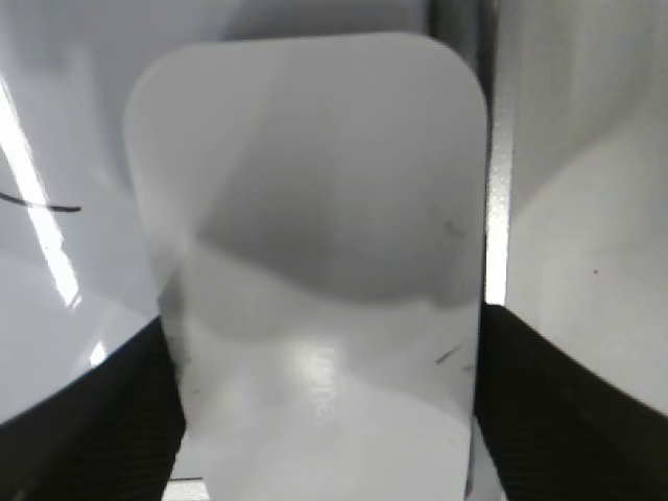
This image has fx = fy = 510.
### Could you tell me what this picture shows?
A blurry close-up shows a pale grey, rounded rectangular object with a few dark marks, between two dark shapes at the lower edges and in front of smooth grey surfaces.

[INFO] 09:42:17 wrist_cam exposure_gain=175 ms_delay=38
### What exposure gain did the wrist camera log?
The logged exposure gain was 175.

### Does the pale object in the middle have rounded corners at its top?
Yes, its top corners are rounded.

### Camera distance of the point at pixel (318, 262)?
Approximately 9.5 centimeters.

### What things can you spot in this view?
pale rounded rectangular object, two dark gripper fingers, shiny grey surface, thin dark strand

